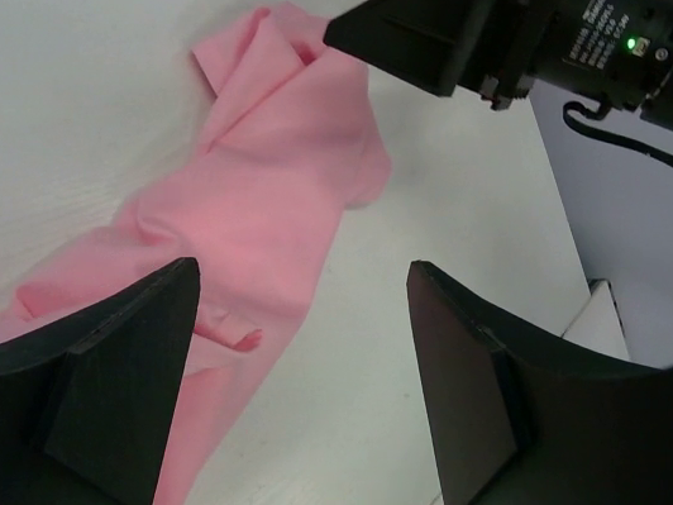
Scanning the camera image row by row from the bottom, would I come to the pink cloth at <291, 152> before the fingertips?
no

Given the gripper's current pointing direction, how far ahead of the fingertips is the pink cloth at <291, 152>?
15.6 cm

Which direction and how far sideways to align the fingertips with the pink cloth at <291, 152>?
left by 1.5 cm

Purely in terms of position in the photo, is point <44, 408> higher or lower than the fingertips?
lower

